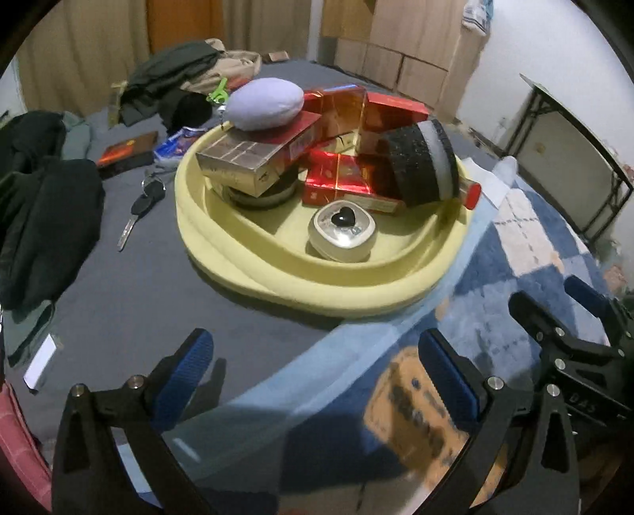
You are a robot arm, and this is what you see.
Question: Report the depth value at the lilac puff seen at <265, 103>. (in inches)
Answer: approximately 5.0 inches

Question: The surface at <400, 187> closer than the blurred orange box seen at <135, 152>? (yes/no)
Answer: yes

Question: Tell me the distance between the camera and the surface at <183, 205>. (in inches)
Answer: approximately 6.0 inches

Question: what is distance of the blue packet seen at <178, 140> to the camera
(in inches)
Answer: approximately 9.1 inches

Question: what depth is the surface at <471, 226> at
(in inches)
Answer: approximately 7.9 inches

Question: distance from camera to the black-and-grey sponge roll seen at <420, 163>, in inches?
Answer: approximately 6.0 inches

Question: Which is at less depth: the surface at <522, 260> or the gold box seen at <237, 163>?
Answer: the gold box seen at <237, 163>

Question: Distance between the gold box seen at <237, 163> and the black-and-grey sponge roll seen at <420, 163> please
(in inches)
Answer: approximately 4.8 inches

